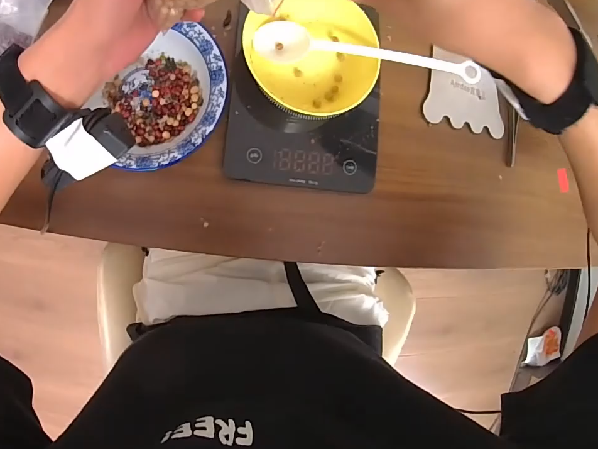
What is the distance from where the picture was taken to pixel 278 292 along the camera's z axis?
47.2cm

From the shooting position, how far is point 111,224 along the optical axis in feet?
1.099

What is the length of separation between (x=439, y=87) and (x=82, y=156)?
0.359 meters

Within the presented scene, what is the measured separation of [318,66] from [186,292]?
11.97 inches

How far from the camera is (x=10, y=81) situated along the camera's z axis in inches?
6.73

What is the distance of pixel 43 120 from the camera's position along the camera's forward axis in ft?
0.617

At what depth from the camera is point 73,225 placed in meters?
0.327

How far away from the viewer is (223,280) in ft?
1.541

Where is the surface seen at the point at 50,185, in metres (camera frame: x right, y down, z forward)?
(-0.172, -0.024, 0.228)

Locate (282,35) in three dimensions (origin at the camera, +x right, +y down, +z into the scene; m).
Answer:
(-0.009, -0.171, 0.323)

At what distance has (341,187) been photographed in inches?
14.27

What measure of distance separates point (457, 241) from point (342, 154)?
0.175 metres

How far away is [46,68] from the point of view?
175 mm

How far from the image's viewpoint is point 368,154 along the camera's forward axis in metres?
0.359

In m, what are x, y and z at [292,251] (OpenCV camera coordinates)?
(-0.006, 0.026, 0.372)
